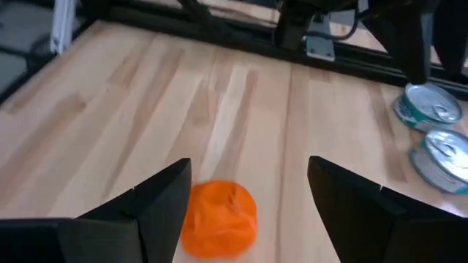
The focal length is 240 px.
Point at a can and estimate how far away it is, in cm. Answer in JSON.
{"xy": [439, 160], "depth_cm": 29.7}
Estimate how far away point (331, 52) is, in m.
0.429
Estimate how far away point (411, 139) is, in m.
0.357
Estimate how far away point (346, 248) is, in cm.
7.9
